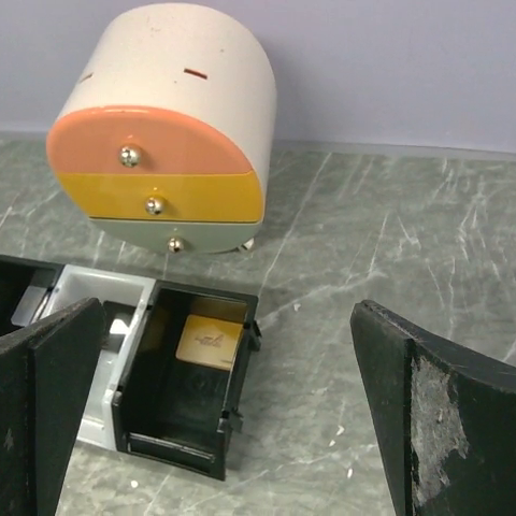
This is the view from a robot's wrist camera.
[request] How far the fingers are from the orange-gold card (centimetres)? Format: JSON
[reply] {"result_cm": 37.0}
